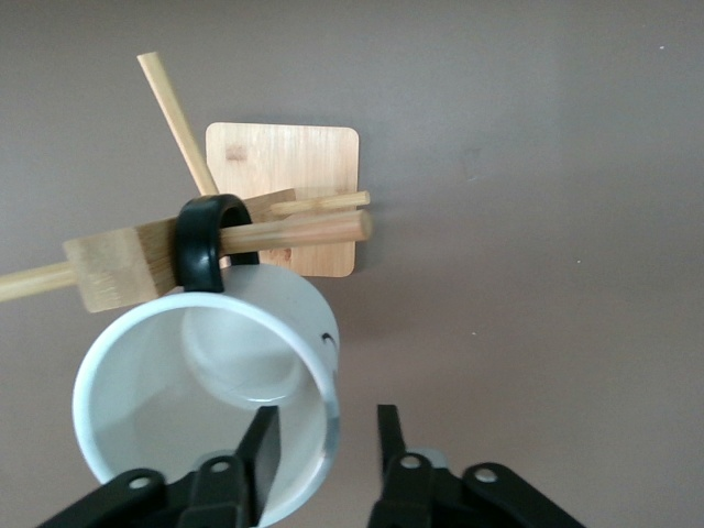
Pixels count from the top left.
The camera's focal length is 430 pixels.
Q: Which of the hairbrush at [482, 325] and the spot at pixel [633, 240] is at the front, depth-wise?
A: I can't find the hairbrush in this picture.
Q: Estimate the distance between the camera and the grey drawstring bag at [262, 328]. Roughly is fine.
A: There isn't a grey drawstring bag in this view.
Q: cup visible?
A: yes
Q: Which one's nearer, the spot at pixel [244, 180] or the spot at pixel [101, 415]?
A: Comparing the spot at pixel [244, 180] and the spot at pixel [101, 415], the smaller distance from the camera belongs to the spot at pixel [101, 415].
